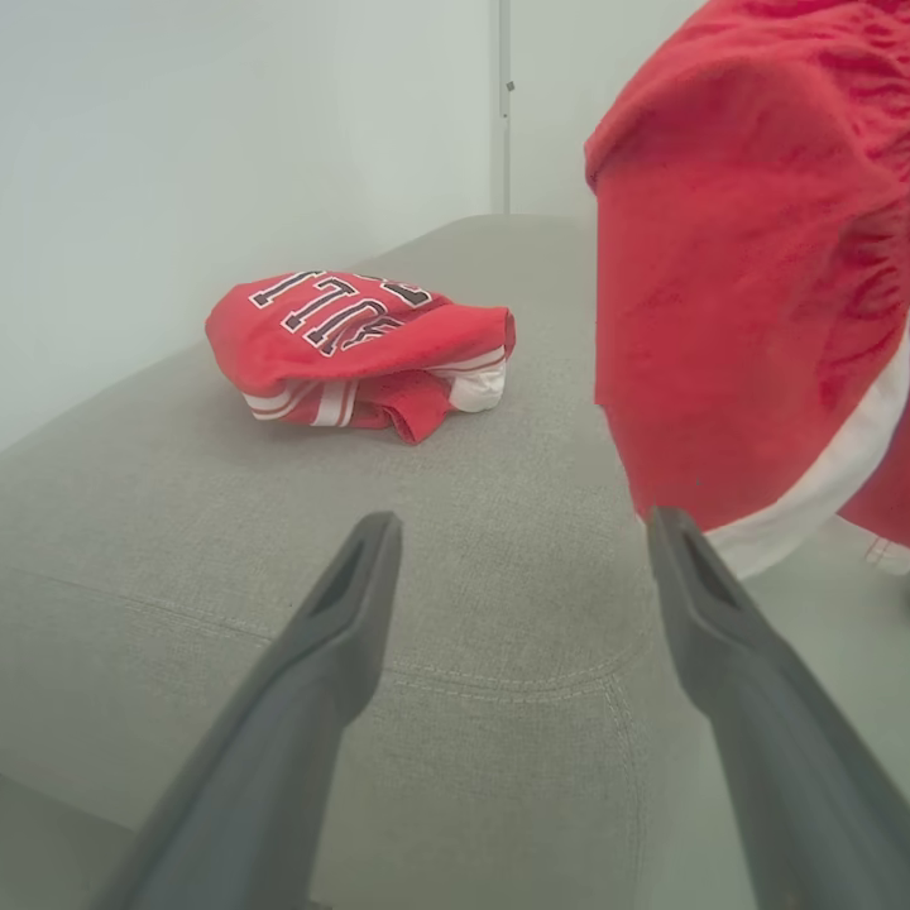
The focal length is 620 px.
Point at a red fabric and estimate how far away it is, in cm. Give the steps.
Location: (346, 349)
Endpoints: (206, 330), (482, 375)
Apparent size = √((482 - 206)² + (375 - 330)²) = 280 px
Physical size ≈ 19.0 cm
Distance from the camera = focal length × physical size / apparent size = 620 × 19.0 / 280 = 42.1 cm
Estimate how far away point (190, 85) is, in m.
0.684
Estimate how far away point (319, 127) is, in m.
0.895
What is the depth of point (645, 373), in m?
0.196
